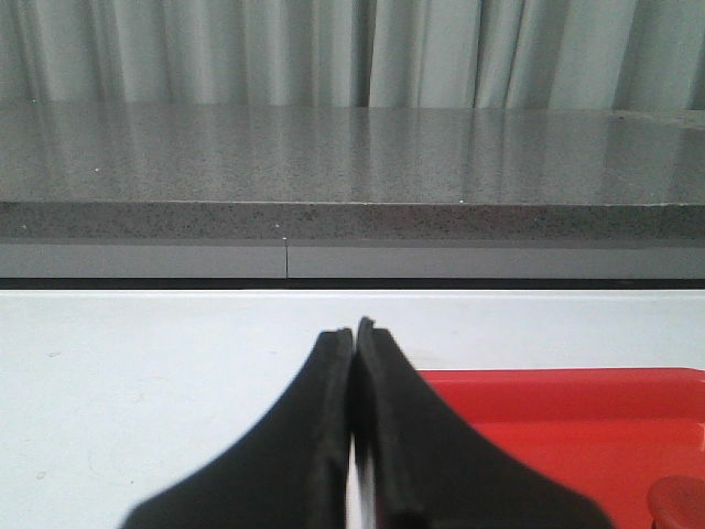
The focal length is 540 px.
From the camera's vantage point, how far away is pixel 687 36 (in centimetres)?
108.2

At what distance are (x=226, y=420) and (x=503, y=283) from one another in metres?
0.328

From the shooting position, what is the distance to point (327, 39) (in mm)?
1056

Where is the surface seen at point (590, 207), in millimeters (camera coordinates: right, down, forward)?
(233, -32, 534)

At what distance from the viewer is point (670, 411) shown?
0.387 meters

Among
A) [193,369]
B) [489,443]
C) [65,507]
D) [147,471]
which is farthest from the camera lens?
[193,369]

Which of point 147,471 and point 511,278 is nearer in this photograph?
point 147,471

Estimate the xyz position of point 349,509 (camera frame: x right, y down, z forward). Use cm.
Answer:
(-0.2, 11.1, 22.5)

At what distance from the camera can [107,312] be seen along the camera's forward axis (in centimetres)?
52.3

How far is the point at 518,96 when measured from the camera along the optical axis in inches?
43.22

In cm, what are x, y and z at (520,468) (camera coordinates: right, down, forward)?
(2.1, 2.9, 6.8)

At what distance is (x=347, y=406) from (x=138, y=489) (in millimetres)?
294

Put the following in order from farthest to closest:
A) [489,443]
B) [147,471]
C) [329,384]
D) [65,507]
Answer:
[147,471] > [65,507] > [329,384] > [489,443]

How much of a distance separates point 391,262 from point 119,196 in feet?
0.930

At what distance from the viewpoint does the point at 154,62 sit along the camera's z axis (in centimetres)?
108.6

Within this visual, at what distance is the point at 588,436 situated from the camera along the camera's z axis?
0.373 m

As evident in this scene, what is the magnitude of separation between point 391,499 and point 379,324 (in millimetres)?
449

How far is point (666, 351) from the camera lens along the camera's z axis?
0.473m

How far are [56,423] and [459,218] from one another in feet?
1.257

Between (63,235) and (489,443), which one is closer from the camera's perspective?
(489,443)

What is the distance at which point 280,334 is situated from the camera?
491 mm

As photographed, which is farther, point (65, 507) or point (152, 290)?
point (152, 290)

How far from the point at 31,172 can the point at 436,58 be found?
0.748 meters
